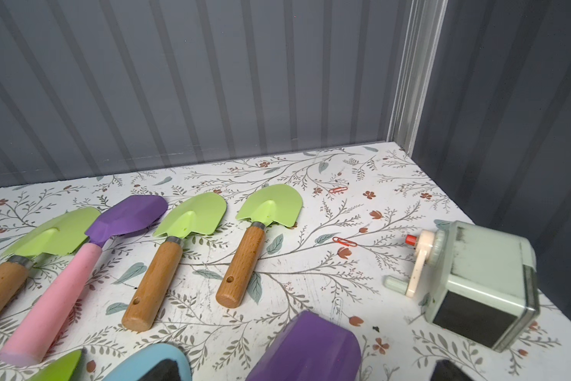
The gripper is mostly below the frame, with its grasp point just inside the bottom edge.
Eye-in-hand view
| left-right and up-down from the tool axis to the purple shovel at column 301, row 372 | Left by 1 cm / down by 7 cm. |
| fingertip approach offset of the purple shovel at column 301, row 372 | 5 cm. |
